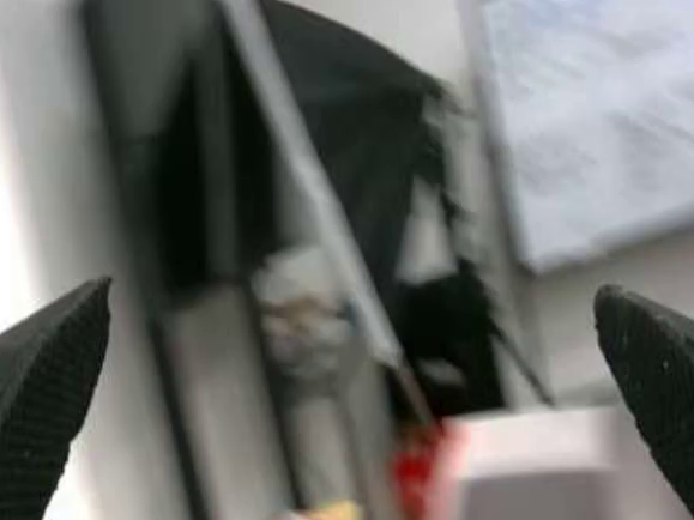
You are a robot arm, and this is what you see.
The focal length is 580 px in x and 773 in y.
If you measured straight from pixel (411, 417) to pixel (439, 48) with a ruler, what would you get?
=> Roughly 1.31 m.
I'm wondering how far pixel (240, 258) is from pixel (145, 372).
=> Roughly 0.23 m.
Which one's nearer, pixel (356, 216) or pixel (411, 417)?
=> Pixel (356, 216).
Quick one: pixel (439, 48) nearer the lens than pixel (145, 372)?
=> No.
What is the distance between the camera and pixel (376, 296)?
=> Roughly 1.26 m.
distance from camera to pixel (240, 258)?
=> Roughly 1.03 m.
